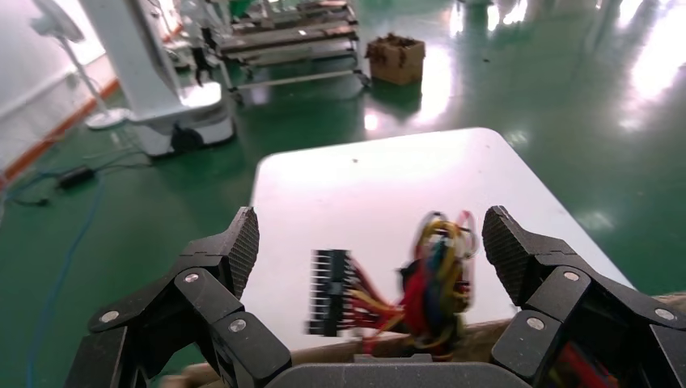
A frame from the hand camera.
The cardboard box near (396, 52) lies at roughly 266.4 centimetres from the camera.
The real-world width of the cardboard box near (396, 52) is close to 47.6 centimetres.
